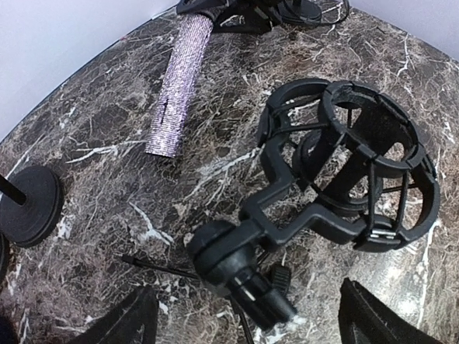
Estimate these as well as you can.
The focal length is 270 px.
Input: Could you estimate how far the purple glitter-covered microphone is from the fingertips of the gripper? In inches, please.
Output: roughly 9.8 inches
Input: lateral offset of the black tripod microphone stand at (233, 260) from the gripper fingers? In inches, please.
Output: 0.2 inches left
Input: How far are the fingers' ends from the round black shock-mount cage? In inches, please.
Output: roughly 2.2 inches
